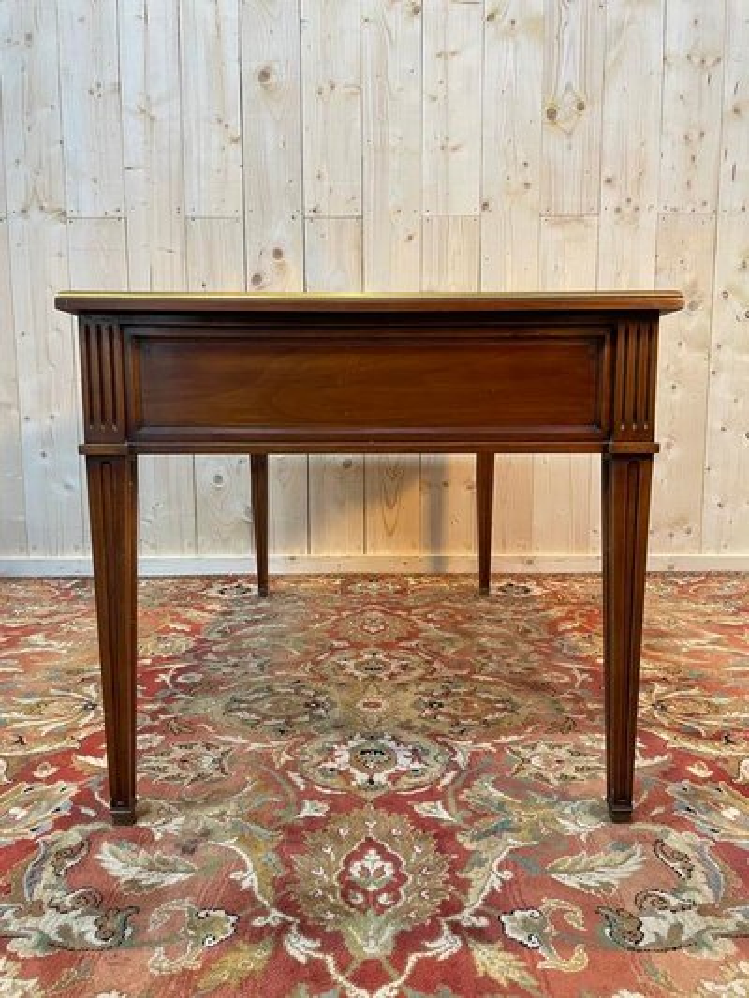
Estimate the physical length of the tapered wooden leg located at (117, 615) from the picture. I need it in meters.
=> It comes to about 0.54 metres.
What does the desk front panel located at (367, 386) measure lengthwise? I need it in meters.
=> I'd say 0.69 metres.
